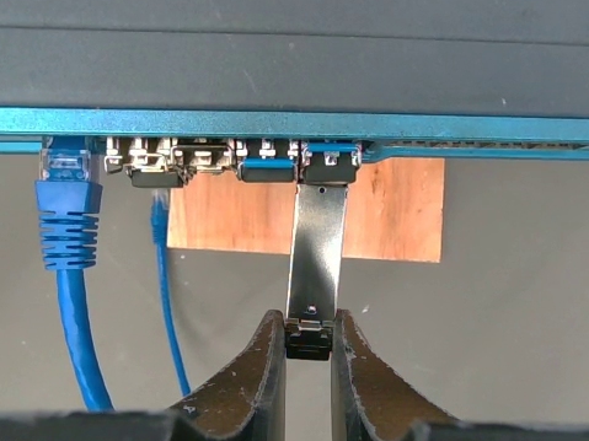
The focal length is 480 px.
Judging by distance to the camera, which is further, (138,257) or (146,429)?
(138,257)

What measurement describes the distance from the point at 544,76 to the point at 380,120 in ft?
0.123

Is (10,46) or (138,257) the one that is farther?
(138,257)

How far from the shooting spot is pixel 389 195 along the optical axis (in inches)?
15.68

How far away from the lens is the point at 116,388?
38.1 centimetres

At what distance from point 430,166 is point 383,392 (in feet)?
1.117

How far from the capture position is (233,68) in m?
0.099

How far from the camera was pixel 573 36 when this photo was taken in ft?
0.339

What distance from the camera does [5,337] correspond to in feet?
1.245

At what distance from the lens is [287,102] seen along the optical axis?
0.099 meters

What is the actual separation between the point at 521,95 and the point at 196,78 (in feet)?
0.224

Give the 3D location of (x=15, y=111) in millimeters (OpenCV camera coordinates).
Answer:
(-54, -21, 97)

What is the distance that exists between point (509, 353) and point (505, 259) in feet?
0.268

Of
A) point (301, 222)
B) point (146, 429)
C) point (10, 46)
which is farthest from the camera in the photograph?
point (301, 222)

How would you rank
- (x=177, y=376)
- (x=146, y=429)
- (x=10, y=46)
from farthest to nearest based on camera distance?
1. (x=177, y=376)
2. (x=10, y=46)
3. (x=146, y=429)

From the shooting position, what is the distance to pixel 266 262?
0.395 metres

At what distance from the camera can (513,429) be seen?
0.106 feet

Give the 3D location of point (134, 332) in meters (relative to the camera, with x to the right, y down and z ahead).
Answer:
(-0.127, 0.089, 0.385)

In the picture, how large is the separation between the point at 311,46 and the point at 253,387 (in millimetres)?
68

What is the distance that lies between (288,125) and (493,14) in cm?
5.0

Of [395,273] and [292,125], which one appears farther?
[395,273]

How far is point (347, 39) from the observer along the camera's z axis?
0.101 metres

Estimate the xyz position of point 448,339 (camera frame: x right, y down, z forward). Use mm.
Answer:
(132, 102, 399)
